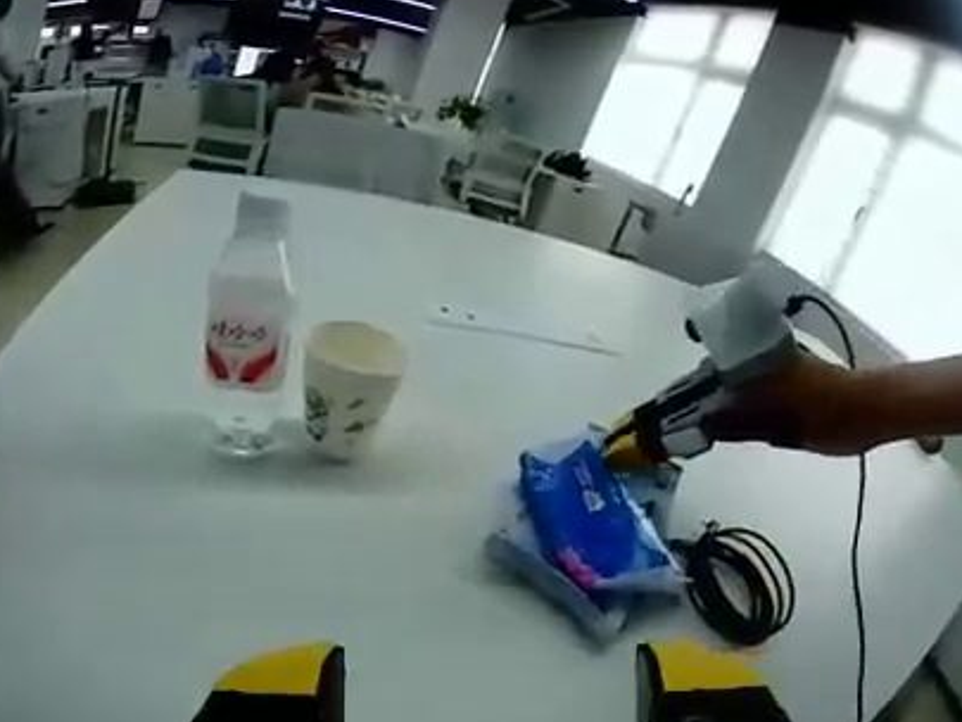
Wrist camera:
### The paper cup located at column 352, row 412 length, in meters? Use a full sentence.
The length of the paper cup located at column 352, row 412 is about 0.095 m.

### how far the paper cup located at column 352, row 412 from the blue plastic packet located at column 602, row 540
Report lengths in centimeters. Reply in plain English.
Straight-line distance, the paper cup located at column 352, row 412 to the blue plastic packet located at column 602, row 540: 18.8 cm.

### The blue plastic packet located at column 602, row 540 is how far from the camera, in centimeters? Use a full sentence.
The camera sees the blue plastic packet located at column 602, row 540 at a depth of 33.4 cm.

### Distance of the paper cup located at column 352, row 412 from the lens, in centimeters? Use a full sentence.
The depth of the paper cup located at column 352, row 412 is 31.7 cm.

